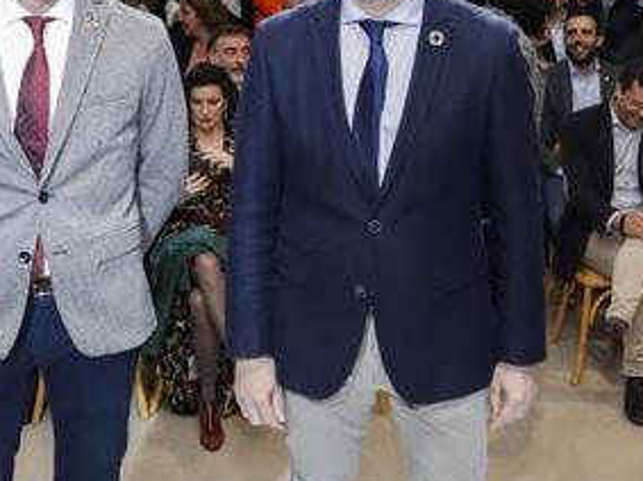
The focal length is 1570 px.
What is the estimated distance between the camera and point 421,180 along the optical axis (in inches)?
93.8

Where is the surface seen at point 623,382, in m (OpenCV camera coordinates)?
(1.01, 0.47, 5.19)

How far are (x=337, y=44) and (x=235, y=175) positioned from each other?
0.89ft

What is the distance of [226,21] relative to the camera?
6402mm

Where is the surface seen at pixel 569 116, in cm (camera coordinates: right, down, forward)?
(85, -43, 536)

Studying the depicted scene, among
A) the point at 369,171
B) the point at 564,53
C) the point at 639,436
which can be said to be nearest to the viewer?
the point at 369,171

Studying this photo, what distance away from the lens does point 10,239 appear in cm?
246

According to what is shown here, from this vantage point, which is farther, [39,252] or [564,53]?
[564,53]

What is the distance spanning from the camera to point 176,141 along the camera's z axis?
8.48 ft

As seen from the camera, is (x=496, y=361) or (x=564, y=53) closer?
(x=496, y=361)

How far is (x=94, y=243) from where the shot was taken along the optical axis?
8.12ft

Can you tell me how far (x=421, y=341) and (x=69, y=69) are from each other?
2.27ft

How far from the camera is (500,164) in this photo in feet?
7.91

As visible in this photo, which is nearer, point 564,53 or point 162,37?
point 162,37

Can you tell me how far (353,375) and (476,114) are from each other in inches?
18.2

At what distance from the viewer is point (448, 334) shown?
2444 millimetres

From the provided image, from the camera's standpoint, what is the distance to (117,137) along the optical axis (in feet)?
8.16

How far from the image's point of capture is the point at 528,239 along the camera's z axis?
2455mm

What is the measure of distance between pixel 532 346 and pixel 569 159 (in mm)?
2830

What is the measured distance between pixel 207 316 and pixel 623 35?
10.2 feet

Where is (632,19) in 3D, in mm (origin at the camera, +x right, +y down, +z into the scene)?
(1433, -1019, 7153)

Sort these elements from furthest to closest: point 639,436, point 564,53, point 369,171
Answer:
point 564,53 > point 639,436 > point 369,171

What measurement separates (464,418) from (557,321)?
3.08m
